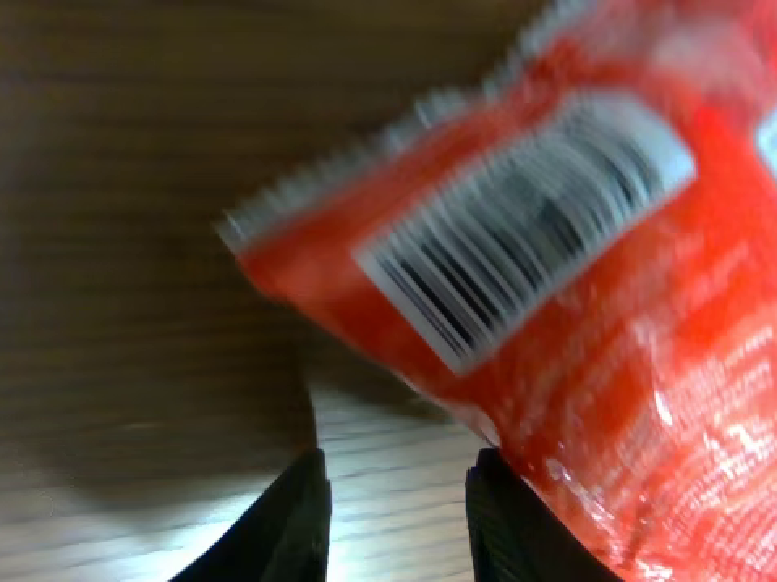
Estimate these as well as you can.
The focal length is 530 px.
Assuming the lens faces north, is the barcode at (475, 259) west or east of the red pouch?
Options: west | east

west

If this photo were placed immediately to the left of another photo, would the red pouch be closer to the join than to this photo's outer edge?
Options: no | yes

yes

